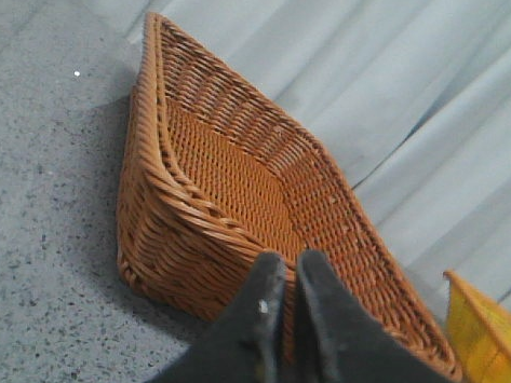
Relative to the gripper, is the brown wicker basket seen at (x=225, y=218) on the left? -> yep
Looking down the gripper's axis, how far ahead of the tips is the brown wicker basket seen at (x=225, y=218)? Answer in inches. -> 4.3
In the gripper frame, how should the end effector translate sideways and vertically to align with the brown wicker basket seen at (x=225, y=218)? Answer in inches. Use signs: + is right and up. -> [-1.0, -1.2]
